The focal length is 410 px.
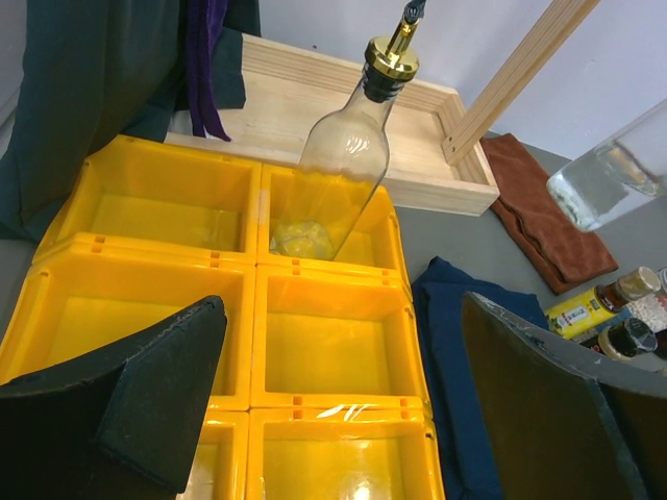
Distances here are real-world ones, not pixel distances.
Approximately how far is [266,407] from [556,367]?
0.25 m

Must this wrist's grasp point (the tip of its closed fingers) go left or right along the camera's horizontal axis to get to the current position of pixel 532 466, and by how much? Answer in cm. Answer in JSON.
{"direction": "right", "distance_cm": 4.3}

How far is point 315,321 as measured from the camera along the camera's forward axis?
427mm

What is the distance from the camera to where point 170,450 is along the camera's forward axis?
0.342ft

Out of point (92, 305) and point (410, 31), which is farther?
point (92, 305)

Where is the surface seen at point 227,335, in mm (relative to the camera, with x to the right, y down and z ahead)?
(-102, 78, 373)

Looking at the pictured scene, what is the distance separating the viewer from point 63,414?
2.60 inches

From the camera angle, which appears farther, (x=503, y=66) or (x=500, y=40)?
(x=500, y=40)

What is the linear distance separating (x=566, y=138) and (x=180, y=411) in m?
0.87

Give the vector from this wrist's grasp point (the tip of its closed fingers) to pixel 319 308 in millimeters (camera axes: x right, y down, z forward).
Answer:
(-21, 40, 266)

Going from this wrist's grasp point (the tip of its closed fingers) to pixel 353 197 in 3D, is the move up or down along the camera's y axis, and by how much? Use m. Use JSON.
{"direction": "up", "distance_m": 0.062}

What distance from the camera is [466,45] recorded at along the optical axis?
0.64 metres

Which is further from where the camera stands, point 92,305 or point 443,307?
point 443,307

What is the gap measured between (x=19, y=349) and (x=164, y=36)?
0.821ft

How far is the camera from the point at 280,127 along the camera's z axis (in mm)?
565

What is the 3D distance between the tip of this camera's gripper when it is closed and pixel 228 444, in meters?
0.19

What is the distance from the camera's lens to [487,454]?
1.230 ft

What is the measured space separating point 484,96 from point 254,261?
429mm

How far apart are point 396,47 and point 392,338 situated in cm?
28.5

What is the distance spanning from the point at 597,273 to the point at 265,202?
0.54 meters

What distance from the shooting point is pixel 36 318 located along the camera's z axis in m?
0.30

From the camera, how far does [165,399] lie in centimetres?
10.2

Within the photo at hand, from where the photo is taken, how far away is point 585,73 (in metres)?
0.67

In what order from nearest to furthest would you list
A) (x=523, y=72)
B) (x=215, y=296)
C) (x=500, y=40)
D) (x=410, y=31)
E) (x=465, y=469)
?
(x=215, y=296)
(x=410, y=31)
(x=465, y=469)
(x=523, y=72)
(x=500, y=40)

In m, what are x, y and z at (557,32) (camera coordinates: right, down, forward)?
(0.253, -0.253, 0.467)

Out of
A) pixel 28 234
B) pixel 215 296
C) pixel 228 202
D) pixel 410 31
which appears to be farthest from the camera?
pixel 228 202

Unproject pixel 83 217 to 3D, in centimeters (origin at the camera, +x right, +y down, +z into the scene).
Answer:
(-23.8, -3.1, 37.7)
